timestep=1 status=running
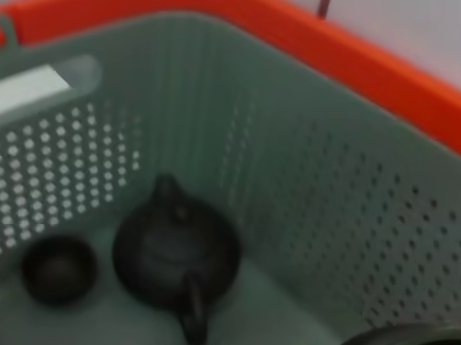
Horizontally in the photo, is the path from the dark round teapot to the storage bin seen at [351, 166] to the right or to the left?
Right.

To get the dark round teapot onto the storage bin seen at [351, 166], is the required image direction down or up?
Up.

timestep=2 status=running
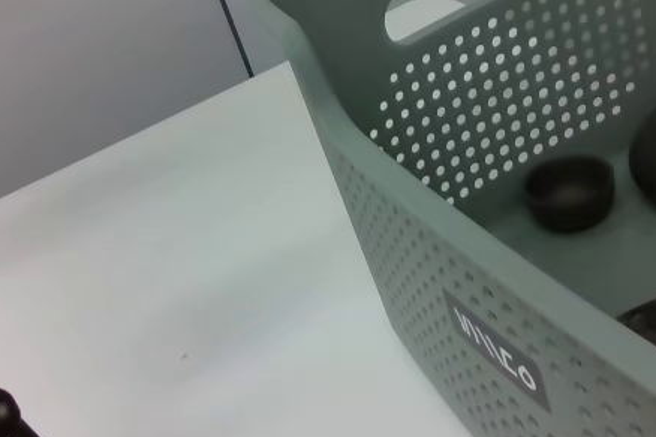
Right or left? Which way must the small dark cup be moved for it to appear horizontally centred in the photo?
Left.

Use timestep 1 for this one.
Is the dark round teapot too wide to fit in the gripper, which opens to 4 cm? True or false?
True.

